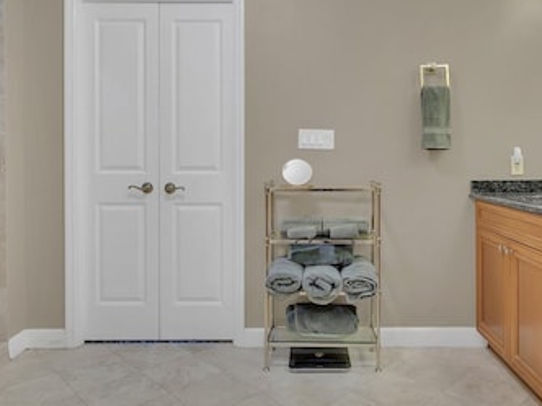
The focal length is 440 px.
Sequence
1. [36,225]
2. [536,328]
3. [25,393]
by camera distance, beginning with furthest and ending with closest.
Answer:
[36,225] → [25,393] → [536,328]

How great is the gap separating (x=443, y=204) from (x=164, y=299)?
5.86 feet

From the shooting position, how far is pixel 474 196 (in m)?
2.50

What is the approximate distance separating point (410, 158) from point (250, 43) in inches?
46.5

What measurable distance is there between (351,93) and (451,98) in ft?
1.95

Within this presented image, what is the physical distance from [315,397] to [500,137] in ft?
5.82

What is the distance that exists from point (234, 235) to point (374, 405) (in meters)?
1.20

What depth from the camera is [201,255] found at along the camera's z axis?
109 inches

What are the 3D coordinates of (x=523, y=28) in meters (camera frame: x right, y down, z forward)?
(1.51, -1.05, 2.42)

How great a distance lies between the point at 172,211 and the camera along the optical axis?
2762 mm

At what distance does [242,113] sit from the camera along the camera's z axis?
2608 millimetres

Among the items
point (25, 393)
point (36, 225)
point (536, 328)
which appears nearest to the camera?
point (536, 328)

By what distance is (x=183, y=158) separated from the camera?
2722 millimetres

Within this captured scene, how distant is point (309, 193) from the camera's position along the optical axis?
8.59ft

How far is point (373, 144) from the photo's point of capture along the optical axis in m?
2.57

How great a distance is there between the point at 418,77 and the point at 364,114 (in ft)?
1.29

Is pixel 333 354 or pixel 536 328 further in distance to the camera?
pixel 333 354

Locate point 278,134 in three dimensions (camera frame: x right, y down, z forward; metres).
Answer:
(0.06, -0.42, 2.61)

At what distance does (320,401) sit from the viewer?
6.83ft

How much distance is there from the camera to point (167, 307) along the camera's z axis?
2812 mm

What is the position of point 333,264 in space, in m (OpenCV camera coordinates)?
(0.36, 0.33, 2.43)

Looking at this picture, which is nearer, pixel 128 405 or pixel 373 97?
pixel 128 405
